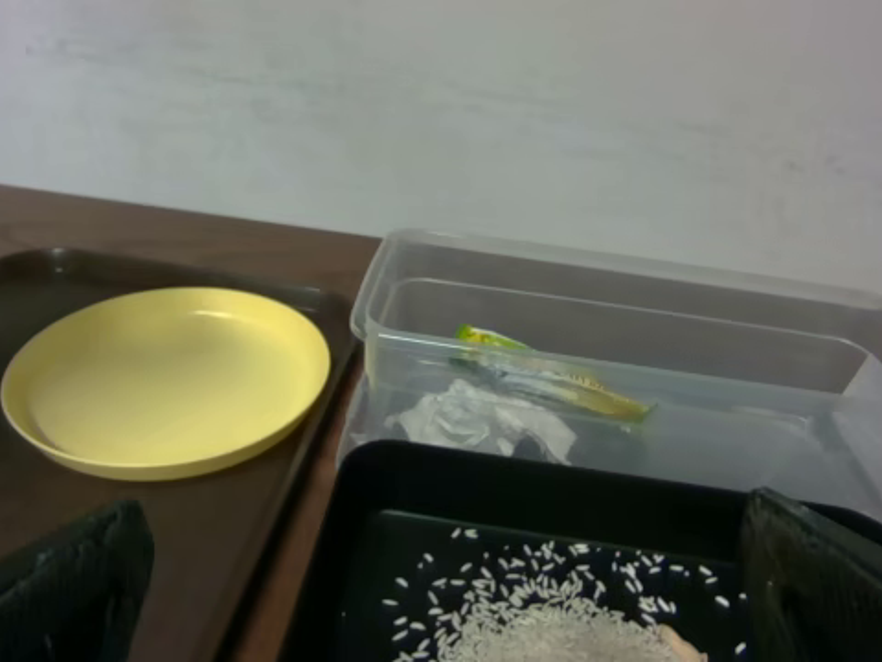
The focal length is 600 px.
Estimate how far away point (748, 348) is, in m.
0.393
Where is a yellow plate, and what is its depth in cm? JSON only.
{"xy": [166, 383], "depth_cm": 37.6}
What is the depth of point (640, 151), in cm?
54.2
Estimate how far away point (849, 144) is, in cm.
51.9
